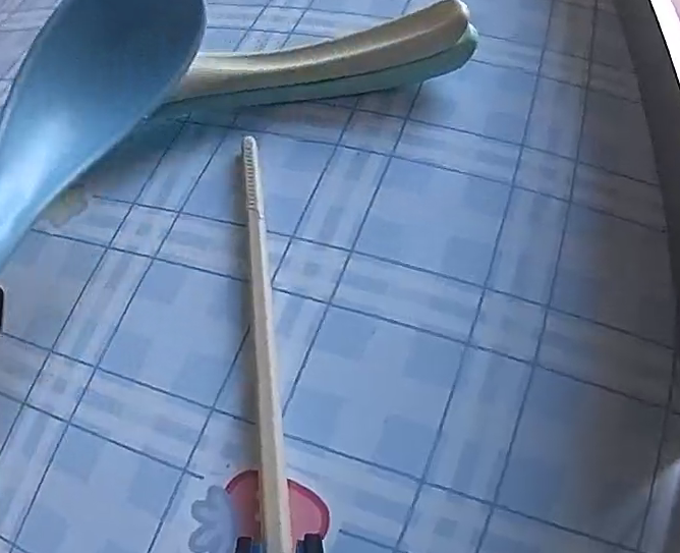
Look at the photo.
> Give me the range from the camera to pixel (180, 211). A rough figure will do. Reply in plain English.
18 cm, roughly.
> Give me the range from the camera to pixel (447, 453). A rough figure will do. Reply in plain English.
13 cm, roughly.
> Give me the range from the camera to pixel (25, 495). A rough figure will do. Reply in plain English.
14 cm, roughly.
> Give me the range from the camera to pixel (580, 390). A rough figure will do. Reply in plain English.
14 cm, roughly.
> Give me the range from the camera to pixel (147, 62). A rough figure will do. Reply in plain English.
16 cm, roughly.
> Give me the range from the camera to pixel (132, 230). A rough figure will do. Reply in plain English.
18 cm, roughly.
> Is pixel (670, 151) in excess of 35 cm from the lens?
no
